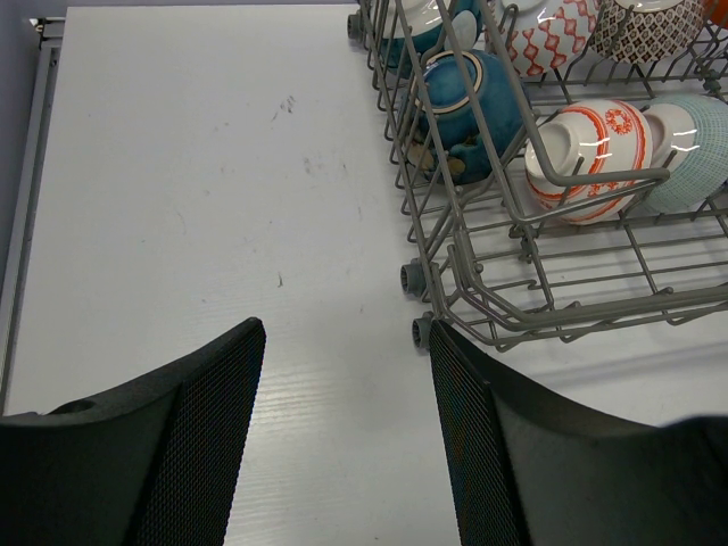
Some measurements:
the spot at pixel column 645, row 67 camera range = 53.4 centimeters
Euclidean the spot at pixel column 596, row 232–the spot at pixel column 645, row 67 = 24.5 centimeters
range offset the spot at pixel column 596, row 232 behind the spot at pixel column 473, row 145 = 8.9 centimeters
the spot at pixel column 405, row 215 or the spot at pixel column 431, row 283 farther away = The spot at pixel column 405, row 215
camera-to-spot at pixel column 289, row 225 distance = 44.0 centimeters
the spot at pixel column 706, row 140 distance from viewpoint = 37.4 centimeters
distance from the spot at pixel column 473, row 145 to the spot at pixel column 289, row 225 = 18.9 centimeters
